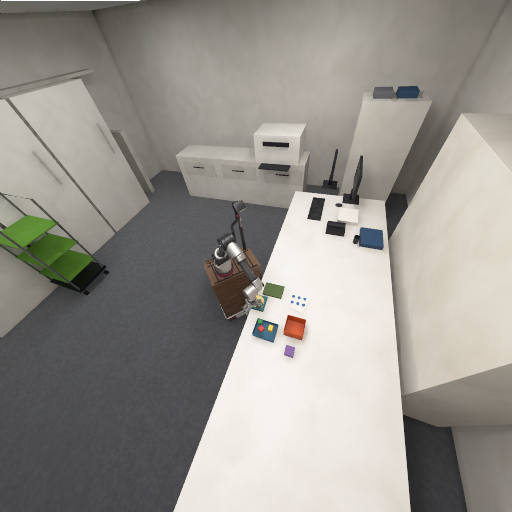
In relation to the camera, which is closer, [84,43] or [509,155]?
[509,155]

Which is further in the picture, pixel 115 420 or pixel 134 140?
pixel 134 140

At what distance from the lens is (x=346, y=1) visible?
247.7 centimetres

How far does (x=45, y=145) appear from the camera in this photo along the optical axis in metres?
2.709

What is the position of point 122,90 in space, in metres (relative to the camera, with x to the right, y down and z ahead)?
(-2.635, -3.267, 4.067)

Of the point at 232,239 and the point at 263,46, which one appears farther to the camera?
the point at 263,46

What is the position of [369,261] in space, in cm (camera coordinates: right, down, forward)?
(112.8, 5.5, 204.7)

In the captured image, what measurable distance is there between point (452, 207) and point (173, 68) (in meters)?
4.601

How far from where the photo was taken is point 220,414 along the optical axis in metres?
1.353

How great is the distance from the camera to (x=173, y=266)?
3199 mm

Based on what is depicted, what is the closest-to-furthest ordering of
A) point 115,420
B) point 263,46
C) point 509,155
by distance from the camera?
1. point 509,155
2. point 115,420
3. point 263,46

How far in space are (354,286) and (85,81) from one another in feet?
17.089

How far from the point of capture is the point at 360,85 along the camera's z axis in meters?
2.980

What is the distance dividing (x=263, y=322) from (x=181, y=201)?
3.542 m

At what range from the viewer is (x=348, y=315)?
171.0cm

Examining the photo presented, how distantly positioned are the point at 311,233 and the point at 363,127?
5.167 feet

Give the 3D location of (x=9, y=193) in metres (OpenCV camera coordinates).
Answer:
(-2.952, -0.749, 2.468)

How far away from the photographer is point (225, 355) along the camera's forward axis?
2.287 metres

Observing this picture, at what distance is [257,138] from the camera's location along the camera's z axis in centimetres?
309.4

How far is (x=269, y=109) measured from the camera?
3578 millimetres

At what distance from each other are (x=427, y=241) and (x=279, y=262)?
3.979ft

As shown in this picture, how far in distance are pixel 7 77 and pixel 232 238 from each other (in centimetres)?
398.7

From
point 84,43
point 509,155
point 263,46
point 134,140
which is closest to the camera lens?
point 509,155
